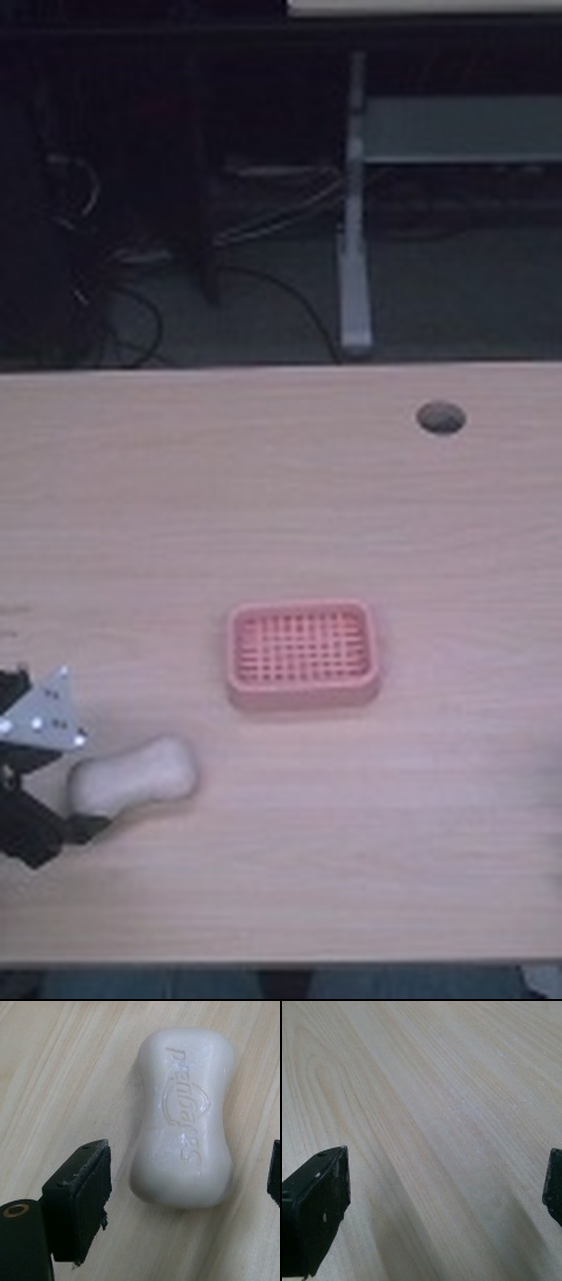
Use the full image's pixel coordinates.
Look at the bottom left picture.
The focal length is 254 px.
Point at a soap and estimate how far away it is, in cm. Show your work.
Pixel: (186, 1114)
Edge pixels: (180, 1208), (183, 1028)
Size in the image = sqrt((183 - 180)^2 + (1208 - 1028)^2) = 180 px
Actual size ≈ 8.9 cm
Distance from the camera = focal length * actual size / size in the image = 254 * 8.9 / 180 = 12.6 cm
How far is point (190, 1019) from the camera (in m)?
0.160
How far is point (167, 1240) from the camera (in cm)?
13.5
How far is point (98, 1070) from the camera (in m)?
0.157
